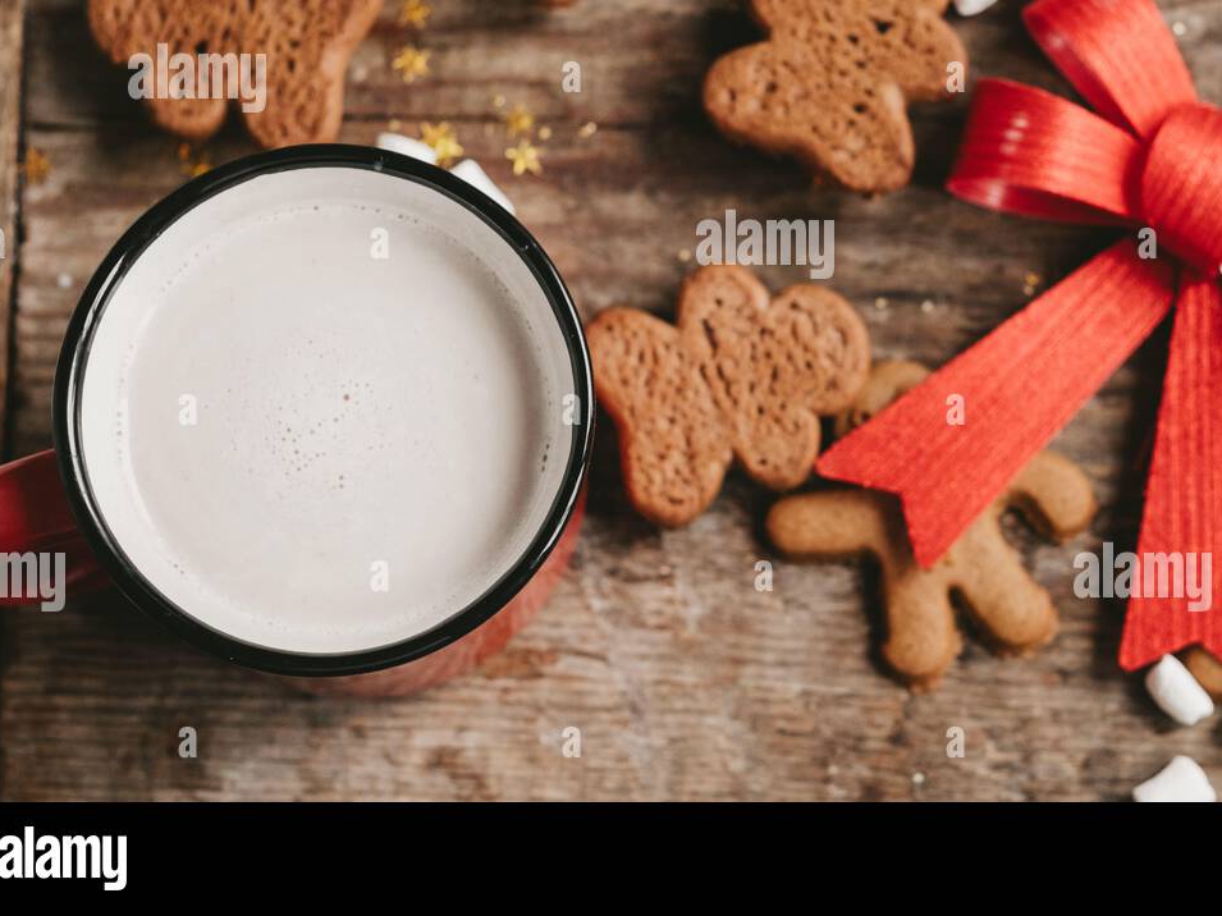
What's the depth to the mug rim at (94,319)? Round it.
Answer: Depth: 33 centimetres.
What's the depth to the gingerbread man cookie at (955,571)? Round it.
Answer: Depth: 39 centimetres.
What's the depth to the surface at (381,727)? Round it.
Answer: Depth: 39 centimetres.
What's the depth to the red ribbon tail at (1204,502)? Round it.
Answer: Depth: 39 centimetres.
